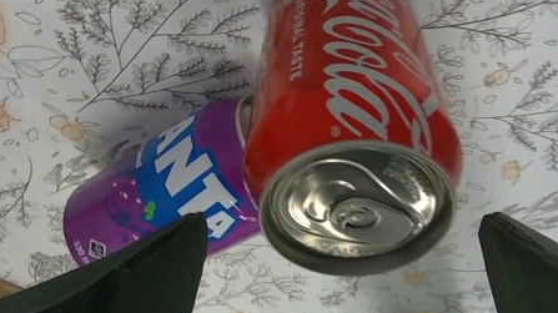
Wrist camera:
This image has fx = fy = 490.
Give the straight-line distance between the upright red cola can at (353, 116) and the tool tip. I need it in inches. about 1.5 inches
